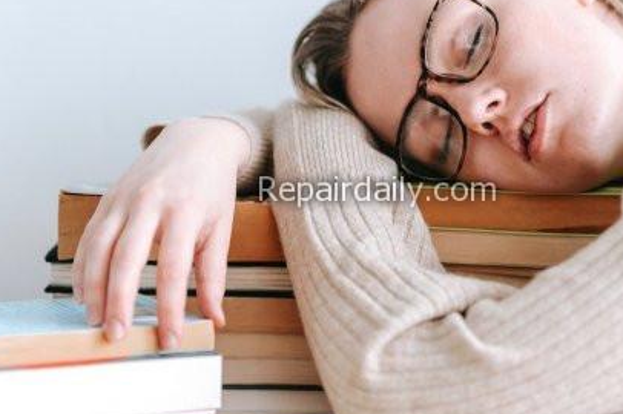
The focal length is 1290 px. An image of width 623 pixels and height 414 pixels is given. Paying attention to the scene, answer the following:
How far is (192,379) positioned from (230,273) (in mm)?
189

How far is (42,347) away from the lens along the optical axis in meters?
0.98

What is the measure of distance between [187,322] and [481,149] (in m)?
0.44

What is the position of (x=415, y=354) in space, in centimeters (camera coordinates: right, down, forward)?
(8, 11, 100)

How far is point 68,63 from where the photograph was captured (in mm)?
1766

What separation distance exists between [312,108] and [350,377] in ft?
1.53

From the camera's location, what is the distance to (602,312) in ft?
3.11

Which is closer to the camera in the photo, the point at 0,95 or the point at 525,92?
the point at 525,92

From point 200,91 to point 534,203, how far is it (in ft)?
2.30

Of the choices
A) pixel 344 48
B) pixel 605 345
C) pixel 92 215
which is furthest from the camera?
pixel 344 48

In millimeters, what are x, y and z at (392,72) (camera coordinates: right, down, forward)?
(85, -142, 1366)

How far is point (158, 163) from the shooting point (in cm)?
117

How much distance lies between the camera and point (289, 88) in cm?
179

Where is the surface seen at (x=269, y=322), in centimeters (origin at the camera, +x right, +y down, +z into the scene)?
(-4, 11, 119)

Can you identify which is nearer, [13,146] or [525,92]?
[525,92]

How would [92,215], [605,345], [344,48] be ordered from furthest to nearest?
[344,48]
[92,215]
[605,345]

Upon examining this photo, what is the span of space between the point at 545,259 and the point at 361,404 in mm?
278

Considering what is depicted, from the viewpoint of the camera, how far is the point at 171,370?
101cm

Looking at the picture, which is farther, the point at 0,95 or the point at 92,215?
the point at 0,95

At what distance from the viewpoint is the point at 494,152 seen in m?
1.34

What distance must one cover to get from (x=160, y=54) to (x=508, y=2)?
0.60 m

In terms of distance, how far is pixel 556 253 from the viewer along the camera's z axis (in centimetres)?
120

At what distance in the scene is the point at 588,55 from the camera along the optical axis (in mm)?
1313
